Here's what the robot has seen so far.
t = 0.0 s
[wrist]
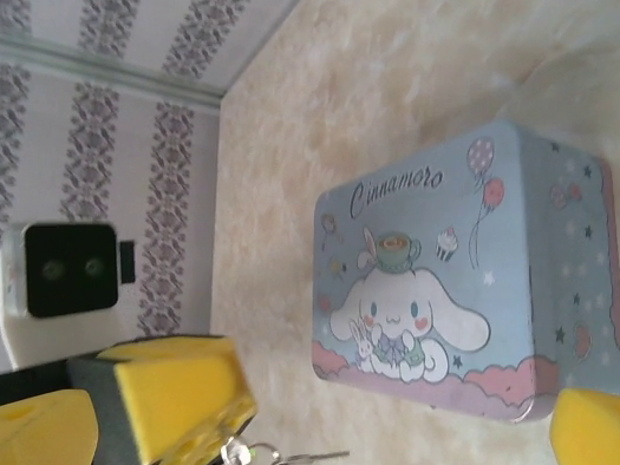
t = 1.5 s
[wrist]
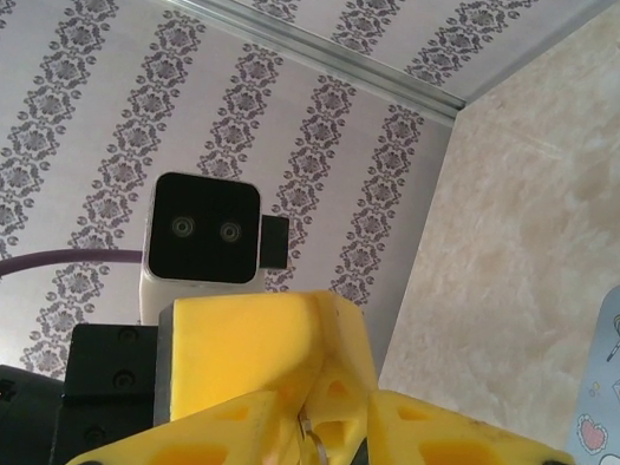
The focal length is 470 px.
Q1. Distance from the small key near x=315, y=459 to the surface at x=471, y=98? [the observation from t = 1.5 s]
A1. 76.7 centimetres

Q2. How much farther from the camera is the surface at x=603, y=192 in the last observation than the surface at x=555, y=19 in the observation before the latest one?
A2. 11.3 centimetres

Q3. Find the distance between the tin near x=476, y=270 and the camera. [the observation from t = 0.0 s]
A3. 20.4 centimetres

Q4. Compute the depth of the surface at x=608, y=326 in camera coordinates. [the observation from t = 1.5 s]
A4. 23.6 centimetres

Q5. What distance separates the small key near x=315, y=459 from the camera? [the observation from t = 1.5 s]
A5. 10.4 centimetres

